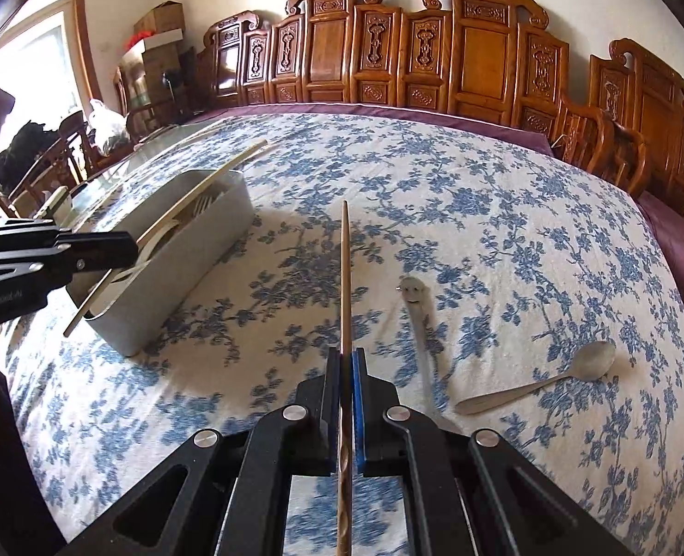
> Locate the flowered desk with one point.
x=509, y=216
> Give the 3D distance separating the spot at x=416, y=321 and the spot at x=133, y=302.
That's roughly 21.2 cm.
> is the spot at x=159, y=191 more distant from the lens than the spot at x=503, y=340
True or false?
True.
